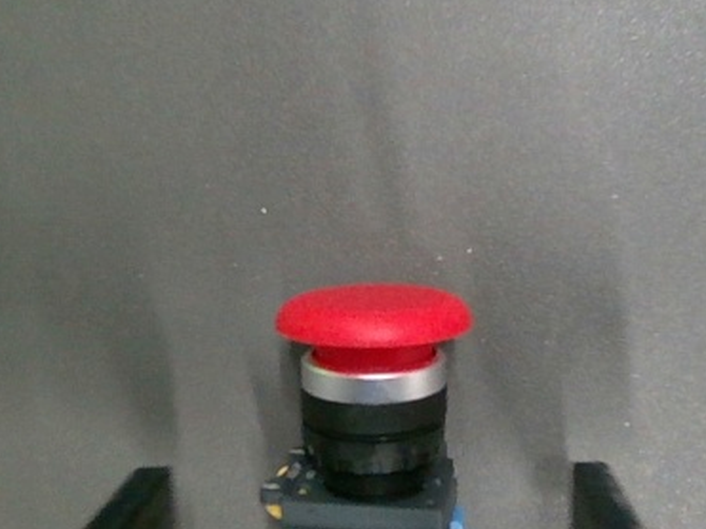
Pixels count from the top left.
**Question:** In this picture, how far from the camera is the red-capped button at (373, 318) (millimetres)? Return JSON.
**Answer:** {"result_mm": 136}

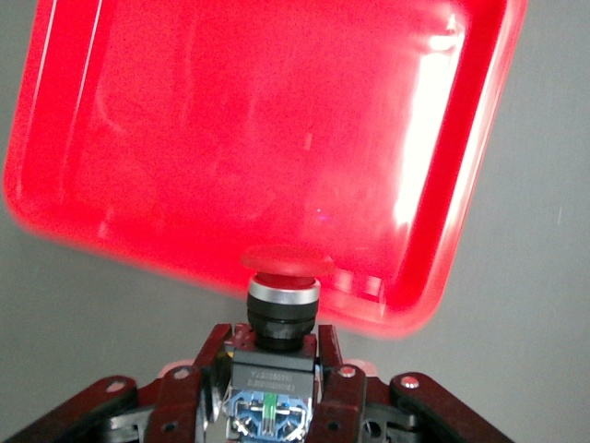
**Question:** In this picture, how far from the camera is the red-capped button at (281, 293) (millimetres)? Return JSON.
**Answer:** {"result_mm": 131}

